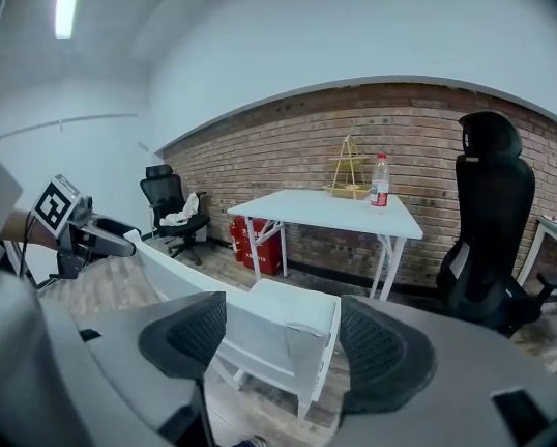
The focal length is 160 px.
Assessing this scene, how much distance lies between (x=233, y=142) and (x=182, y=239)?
155.6cm

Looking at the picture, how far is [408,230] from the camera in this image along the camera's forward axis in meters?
0.39

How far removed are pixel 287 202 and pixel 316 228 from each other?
19.34 inches

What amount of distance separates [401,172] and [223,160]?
1.50m

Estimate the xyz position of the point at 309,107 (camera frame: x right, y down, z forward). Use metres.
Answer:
(0.208, -0.783, 0.906)

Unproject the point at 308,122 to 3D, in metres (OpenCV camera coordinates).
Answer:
(0.202, -0.685, 0.952)

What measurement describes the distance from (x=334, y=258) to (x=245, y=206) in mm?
824

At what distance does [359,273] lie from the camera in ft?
3.68

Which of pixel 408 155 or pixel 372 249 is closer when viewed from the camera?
pixel 408 155

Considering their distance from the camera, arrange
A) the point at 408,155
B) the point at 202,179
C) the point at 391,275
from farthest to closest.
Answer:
the point at 202,179 → the point at 408,155 → the point at 391,275

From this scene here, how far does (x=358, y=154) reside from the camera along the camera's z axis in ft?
2.84

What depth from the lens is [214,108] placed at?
3.731 ft

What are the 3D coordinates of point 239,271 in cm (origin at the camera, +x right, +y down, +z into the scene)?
(-37.3, 45.9, 145.6)

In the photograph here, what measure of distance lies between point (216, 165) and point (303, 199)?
45.60 inches

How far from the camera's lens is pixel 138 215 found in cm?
209.3

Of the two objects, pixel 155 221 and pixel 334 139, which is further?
pixel 155 221

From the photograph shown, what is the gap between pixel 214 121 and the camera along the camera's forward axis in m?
1.28

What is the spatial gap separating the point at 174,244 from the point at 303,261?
181.8cm

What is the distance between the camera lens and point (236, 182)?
146.4 cm

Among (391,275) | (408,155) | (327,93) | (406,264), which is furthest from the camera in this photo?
(406,264)

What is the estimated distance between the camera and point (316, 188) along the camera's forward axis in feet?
3.57

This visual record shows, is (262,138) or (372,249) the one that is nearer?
(372,249)

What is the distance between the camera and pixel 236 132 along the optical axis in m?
1.27
